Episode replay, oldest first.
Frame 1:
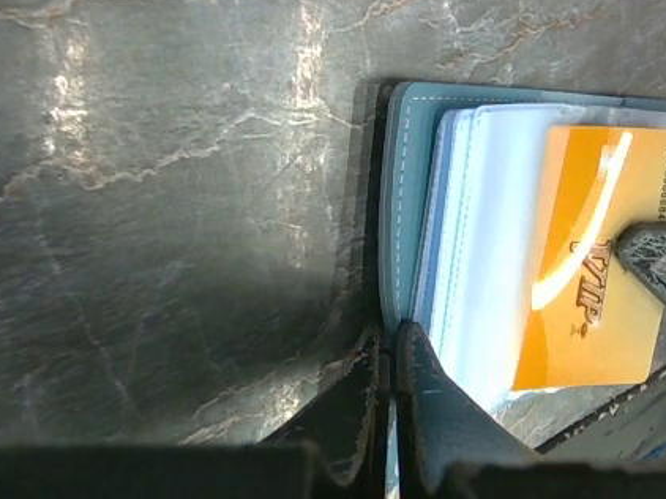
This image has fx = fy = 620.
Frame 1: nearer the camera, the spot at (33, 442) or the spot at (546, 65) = the spot at (33, 442)
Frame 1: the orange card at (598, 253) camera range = 7.2in
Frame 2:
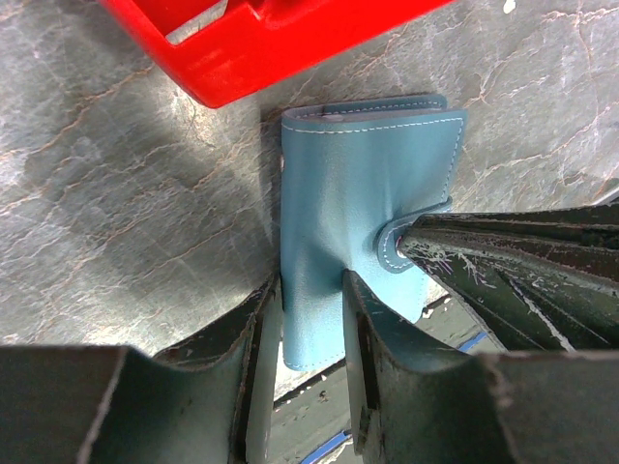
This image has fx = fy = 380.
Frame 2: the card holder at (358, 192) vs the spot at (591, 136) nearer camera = the card holder at (358, 192)
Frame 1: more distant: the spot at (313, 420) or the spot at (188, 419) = the spot at (188, 419)
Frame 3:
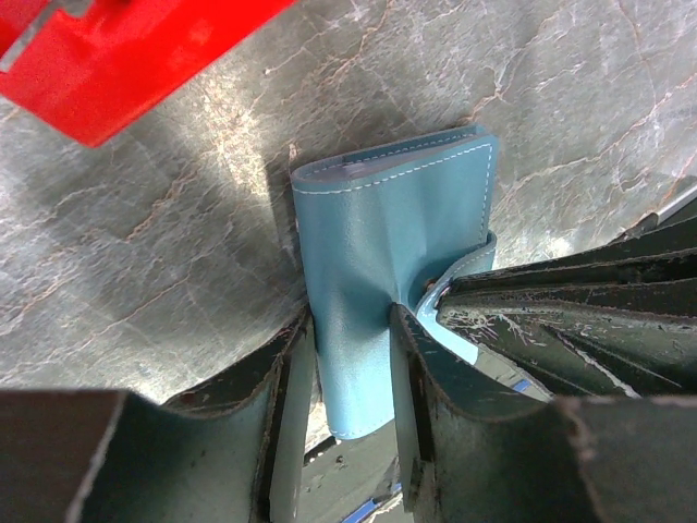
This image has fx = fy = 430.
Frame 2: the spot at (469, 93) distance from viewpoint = 6.5in
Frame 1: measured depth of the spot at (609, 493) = 1.2in
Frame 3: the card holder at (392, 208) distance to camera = 5.0in
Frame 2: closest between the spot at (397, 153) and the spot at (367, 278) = the spot at (397, 153)
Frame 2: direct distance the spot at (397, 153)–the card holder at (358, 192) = 0.8in
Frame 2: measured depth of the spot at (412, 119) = 5.0in
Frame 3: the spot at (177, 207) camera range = 4.4in
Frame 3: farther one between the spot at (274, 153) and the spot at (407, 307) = the spot at (407, 307)
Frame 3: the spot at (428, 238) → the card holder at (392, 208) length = 0.8in
